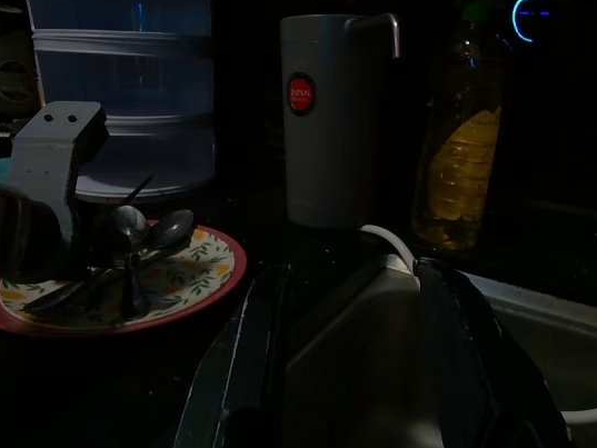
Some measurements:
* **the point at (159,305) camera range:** 362mm
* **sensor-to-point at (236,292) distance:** 397mm
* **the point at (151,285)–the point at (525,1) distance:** 476mm
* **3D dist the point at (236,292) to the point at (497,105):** 316mm
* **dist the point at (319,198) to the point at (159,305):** 223mm
